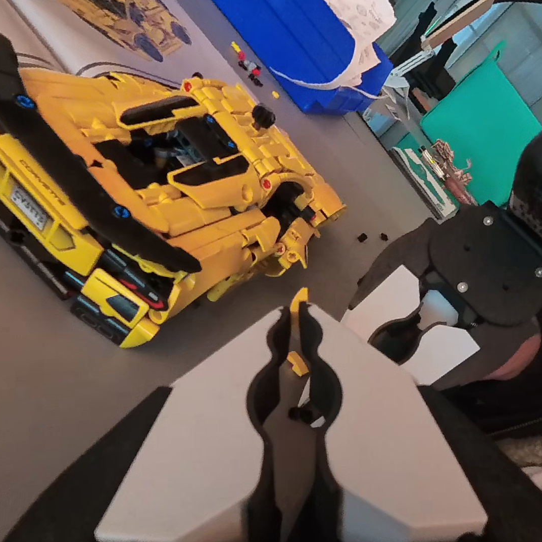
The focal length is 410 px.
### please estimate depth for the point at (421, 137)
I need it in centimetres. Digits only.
131.8

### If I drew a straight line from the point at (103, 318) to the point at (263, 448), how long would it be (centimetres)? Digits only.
11.8

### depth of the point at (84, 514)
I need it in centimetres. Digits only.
6.3

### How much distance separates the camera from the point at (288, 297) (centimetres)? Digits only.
29.3

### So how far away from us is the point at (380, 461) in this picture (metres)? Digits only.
0.070

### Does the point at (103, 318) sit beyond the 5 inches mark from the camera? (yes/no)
Yes

